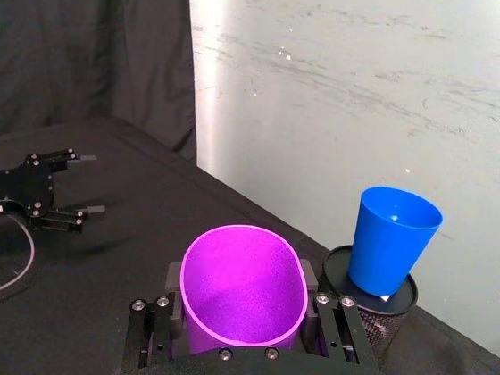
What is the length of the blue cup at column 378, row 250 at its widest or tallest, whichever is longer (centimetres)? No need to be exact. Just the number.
10
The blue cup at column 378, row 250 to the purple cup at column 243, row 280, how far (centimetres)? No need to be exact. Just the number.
17
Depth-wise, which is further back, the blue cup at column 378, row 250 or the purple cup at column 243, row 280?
blue cup
